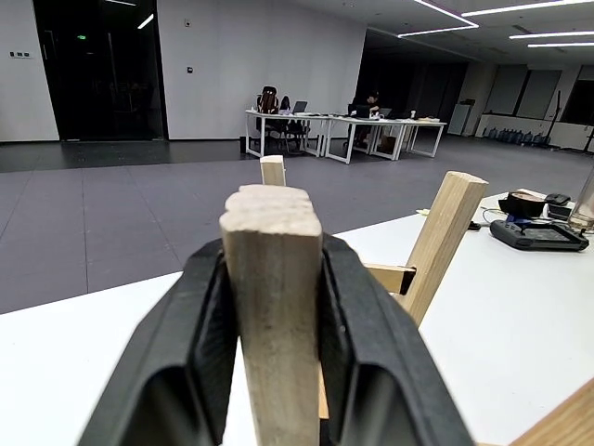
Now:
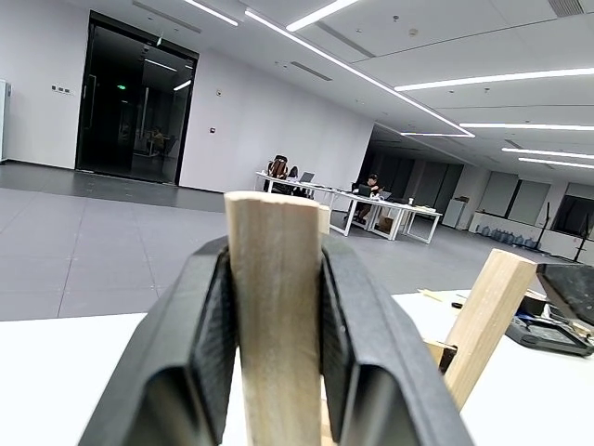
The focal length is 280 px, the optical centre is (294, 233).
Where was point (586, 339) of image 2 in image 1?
[580, 234]
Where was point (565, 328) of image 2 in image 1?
[561, 226]
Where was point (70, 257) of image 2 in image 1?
[83, 230]
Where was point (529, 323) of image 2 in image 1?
[524, 227]
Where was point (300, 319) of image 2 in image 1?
moved
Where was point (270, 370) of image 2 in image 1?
moved
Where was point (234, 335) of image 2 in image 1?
on the gripper
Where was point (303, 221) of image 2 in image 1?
moved
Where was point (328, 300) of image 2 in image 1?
on the gripper
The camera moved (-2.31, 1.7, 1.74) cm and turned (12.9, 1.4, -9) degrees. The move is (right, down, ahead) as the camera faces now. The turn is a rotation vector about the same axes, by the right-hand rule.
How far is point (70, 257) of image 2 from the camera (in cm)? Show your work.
Match in image 1: (83, 230)
Lens distortion: small
Without the rotation = (83, 230) rotated by (-12.9, -1.4, 9) degrees = (68, 259)
Shift in x = 68 − 70 = -2 px, too small to triangulate
Depth by eye ≈ 167.6 cm
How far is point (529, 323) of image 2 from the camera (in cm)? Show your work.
Match in image 1: (524, 227)
Lens distortion: small
Without the rotation = (524, 227) rotated by (-12.9, -1.4, 9) degrees = (514, 327)
Shift in x = 514 − 529 = -15 px
Pixels from centre = 514 − 294 = 220 px
Depth = (focal length × move right − pixels from centre × move ahead) / shift = (280 × (-2.31) − 220 × 1.74) / (-15) = (-646.8 − 382.8) / (-15) = -1029.6 / (-15) = 68.6 cm
